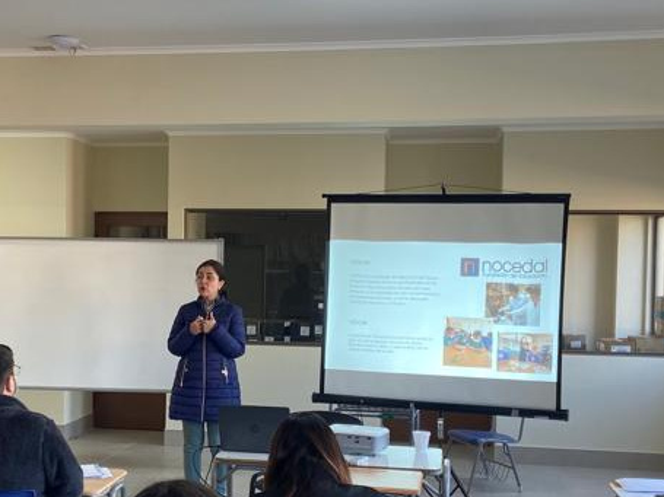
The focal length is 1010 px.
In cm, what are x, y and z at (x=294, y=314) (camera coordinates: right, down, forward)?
(-33, 57, 875)

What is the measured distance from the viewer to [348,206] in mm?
5734

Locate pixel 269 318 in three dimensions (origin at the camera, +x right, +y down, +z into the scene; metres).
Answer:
(-0.55, 0.61, 8.76)

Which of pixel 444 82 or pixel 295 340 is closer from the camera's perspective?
pixel 444 82

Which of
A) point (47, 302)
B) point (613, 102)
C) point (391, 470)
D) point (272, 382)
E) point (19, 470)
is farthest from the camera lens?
point (272, 382)

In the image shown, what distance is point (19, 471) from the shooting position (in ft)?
10.9

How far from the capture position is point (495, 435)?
7.15 metres

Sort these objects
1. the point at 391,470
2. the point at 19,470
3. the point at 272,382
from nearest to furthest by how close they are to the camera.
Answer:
the point at 19,470 → the point at 391,470 → the point at 272,382

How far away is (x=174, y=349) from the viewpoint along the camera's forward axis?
18.9 ft

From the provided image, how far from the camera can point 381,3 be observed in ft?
16.0

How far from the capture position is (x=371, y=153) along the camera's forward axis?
8508mm

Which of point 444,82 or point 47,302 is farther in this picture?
point 47,302

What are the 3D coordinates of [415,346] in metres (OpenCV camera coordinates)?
(0.44, 0.53, 5.53)

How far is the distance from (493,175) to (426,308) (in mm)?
3589

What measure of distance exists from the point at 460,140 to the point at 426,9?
404 cm

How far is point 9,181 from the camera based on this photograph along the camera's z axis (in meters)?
8.68

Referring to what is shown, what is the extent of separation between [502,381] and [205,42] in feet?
8.01

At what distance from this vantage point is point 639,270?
839cm

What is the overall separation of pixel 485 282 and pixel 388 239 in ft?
1.87

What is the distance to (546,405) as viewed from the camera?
5333 mm

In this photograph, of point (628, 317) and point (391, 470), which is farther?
point (628, 317)

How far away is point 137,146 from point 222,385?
13.7 ft

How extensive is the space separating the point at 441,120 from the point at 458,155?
3417 mm
